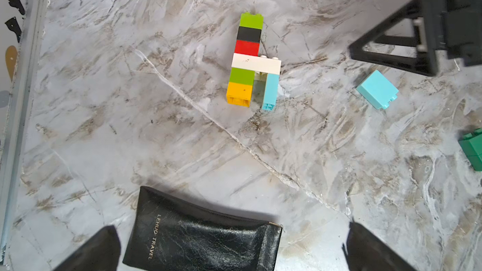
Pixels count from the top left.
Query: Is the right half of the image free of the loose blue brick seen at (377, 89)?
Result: no
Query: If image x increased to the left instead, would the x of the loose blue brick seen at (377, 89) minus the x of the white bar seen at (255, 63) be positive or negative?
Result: negative
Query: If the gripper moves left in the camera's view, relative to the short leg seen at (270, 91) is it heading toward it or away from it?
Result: away from it
